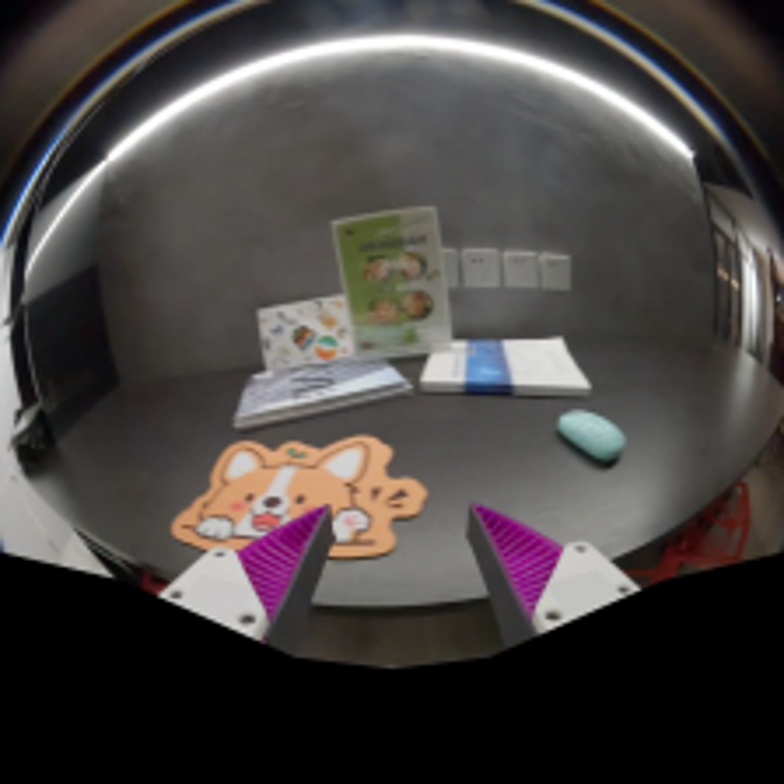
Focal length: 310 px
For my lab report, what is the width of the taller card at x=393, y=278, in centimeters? roughly 20.9 cm
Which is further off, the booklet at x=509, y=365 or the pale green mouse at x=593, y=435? Farther: the booklet
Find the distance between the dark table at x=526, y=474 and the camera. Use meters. 0.311 m.
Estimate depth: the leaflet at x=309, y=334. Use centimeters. Estimated at 67.8 cm.
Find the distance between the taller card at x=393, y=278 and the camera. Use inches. Estimated at 23.4 in.
